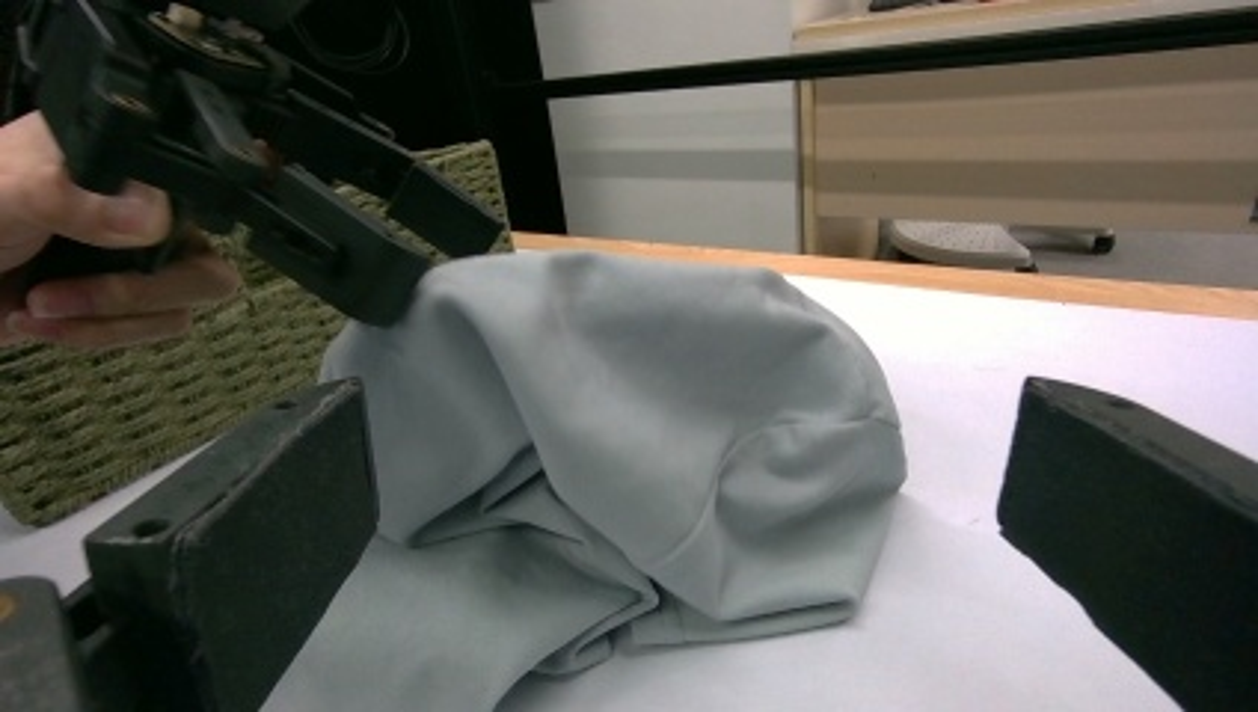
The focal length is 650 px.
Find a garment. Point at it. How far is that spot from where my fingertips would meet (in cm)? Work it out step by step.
Where the fingertips would meet: pixel (678, 393), depth ≈ 11.2 cm
Garment: pixel (639, 449), depth ≈ 20.8 cm
Ahead = object depth − fingertip depth = 20.8 − 11.2 = 9.6 cm
Right of the fingertips ≈ -0.5 cm
Down from the fingertips ≈ 2.4 cm
Distance = √(ahead² + right² + down²) = √(9.6² + (-0.5)² + 2.4²) = 9.9 cm
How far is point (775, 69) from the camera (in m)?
1.17
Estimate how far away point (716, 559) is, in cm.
22.0
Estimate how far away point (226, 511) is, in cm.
6.2
